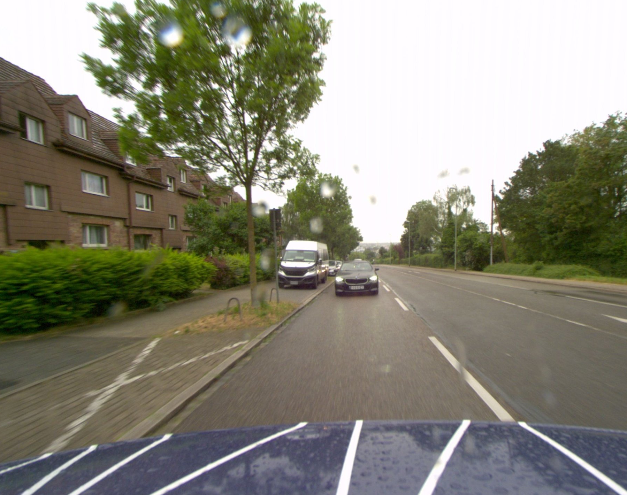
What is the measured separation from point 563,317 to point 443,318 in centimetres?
319

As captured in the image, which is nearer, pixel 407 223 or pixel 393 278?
pixel 393 278

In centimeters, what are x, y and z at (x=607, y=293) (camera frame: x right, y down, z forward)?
(1317, 202, 1228)

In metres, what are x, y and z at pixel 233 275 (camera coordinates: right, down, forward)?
(-3.60, 1.32, 15.62)

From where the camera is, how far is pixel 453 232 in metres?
45.5

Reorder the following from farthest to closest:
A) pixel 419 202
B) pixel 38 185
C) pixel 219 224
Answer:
pixel 419 202
pixel 219 224
pixel 38 185

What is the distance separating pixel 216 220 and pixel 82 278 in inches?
547

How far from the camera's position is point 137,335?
7.40 metres

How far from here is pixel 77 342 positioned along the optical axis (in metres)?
6.83

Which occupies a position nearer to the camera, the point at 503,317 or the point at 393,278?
the point at 503,317

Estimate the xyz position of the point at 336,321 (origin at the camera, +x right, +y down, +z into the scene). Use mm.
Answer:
(683, 2010, 8544)

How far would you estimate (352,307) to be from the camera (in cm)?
1081

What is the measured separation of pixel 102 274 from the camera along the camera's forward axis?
8.14 m

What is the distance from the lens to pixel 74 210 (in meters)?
17.0

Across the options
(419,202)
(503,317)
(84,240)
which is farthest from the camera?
(419,202)

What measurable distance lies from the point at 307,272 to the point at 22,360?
11.2 meters

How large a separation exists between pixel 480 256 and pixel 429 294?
87.8 feet

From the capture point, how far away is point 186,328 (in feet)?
25.9

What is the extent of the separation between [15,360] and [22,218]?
11.6 m

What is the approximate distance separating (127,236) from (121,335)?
15055 mm

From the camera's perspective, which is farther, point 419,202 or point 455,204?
point 419,202

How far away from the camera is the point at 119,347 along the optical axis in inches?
251

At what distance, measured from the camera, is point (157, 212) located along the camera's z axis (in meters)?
23.2
